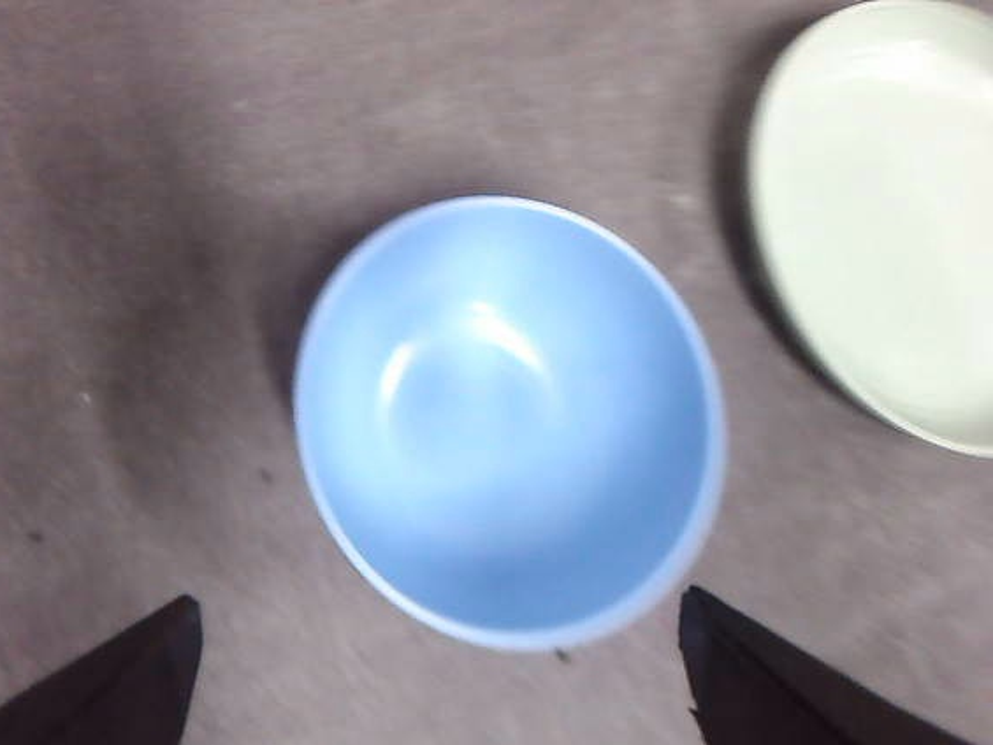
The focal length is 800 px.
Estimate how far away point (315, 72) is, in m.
0.304
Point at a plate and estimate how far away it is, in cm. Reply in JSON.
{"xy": [888, 211], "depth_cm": 35.3}
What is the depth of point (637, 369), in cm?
28.2
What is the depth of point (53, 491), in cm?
26.1
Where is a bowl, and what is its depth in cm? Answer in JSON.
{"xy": [510, 424], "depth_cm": 29.4}
